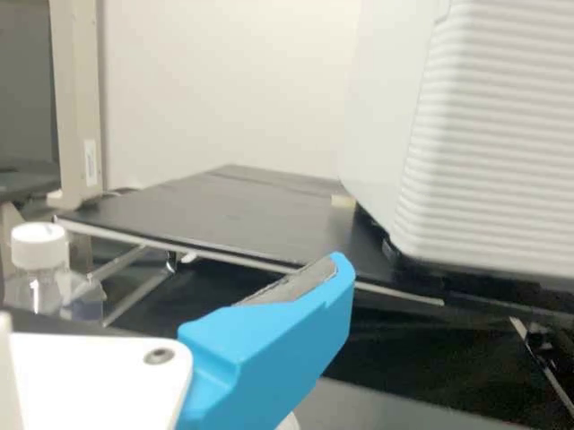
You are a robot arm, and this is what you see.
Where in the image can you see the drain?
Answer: not in the image
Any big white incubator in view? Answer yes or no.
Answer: yes
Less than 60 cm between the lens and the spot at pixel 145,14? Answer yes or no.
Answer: no
